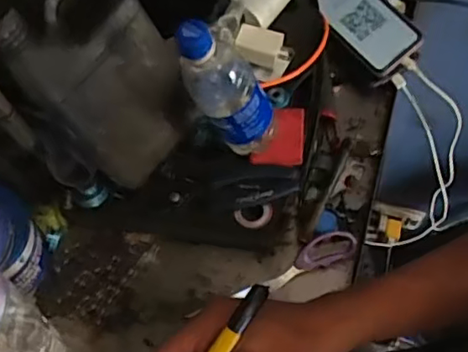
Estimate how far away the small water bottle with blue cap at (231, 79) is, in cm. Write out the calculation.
Endpoints: (181, 24), (262, 145)
Physical size ≈ 14.1 cm
Size in the image = √((262 - 181)² + (145 - 24)²) = 146 px
Focal length ≈ 590 px
Depth = focal length · physical size / size in the image = 590 · 14.1 / 146 = 57.0 cm
